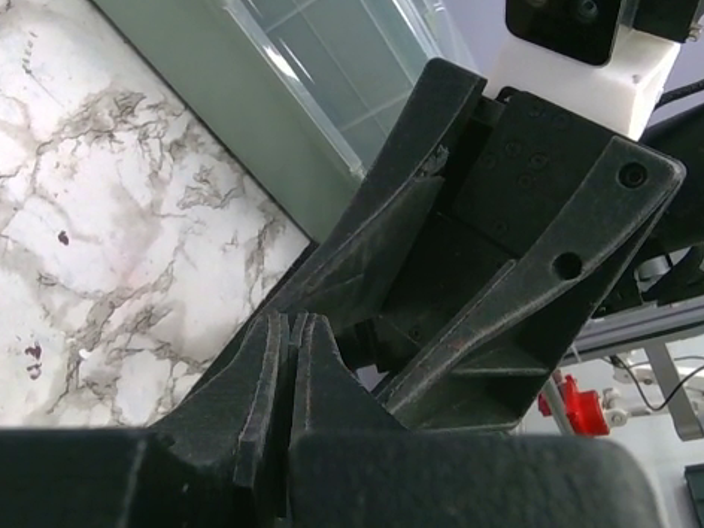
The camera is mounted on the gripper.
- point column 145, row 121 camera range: 47 cm
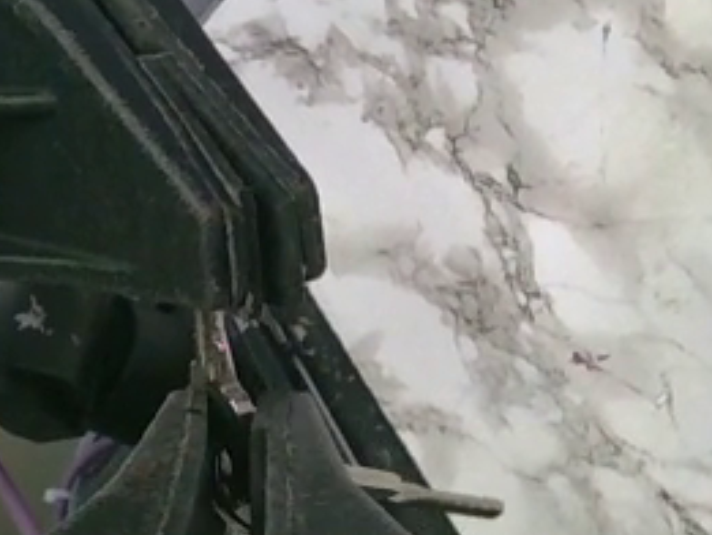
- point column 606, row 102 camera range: 42 cm
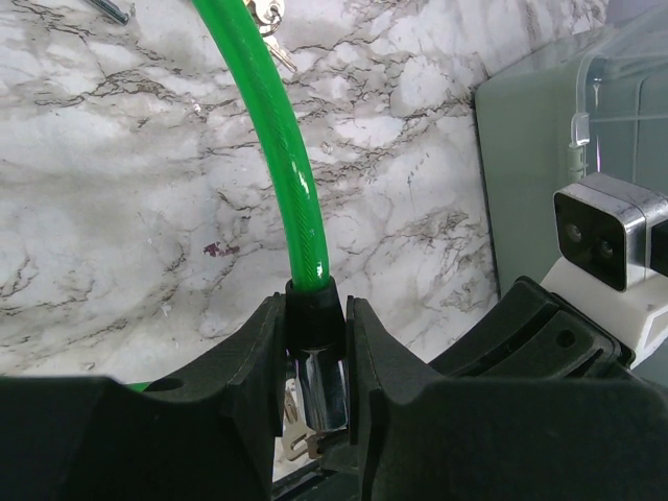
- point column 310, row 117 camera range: 30 cm
